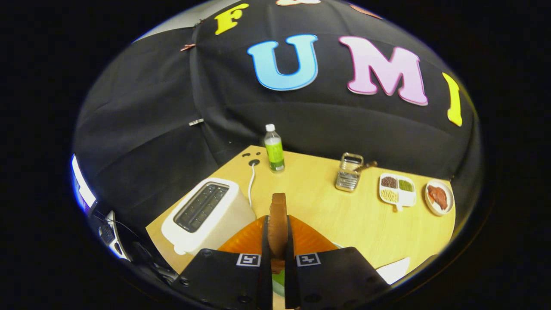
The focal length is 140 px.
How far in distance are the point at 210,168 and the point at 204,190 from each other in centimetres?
80.8

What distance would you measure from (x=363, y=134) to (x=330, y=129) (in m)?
0.148

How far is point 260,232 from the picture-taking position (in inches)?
4.14

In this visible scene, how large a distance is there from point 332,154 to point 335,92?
1.057 feet

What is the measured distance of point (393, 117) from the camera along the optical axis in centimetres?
39.3

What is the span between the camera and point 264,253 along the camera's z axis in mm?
73

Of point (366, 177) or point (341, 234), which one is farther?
point (366, 177)

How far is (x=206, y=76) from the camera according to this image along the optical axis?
666 mm

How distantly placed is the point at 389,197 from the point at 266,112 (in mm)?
670

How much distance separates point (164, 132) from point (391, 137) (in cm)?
118.1

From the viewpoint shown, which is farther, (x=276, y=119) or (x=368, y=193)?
(x=276, y=119)

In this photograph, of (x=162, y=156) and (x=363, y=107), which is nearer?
(x=363, y=107)

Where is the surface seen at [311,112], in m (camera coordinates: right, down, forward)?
(0.137, -0.239, 0.562)

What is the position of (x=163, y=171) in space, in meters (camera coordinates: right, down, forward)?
(-0.728, 0.074, 0.666)

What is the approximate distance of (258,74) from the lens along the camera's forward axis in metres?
0.544

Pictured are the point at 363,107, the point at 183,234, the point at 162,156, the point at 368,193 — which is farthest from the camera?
the point at 162,156

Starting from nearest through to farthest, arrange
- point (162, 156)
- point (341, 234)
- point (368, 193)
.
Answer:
point (341, 234), point (368, 193), point (162, 156)

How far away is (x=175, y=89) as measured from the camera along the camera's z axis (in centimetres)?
60.1

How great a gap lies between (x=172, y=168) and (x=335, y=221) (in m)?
0.940

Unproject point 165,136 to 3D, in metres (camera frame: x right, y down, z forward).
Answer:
(-0.699, -0.170, 0.644)

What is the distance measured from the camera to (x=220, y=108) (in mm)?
776

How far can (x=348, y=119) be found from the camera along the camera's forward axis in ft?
1.646

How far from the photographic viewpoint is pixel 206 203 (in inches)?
9.35
